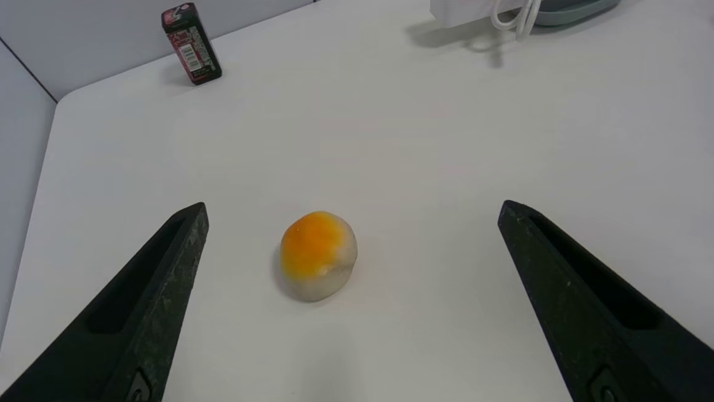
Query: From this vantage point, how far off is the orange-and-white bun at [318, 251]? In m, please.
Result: 0.269 m
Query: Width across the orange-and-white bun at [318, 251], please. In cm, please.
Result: 5.7 cm
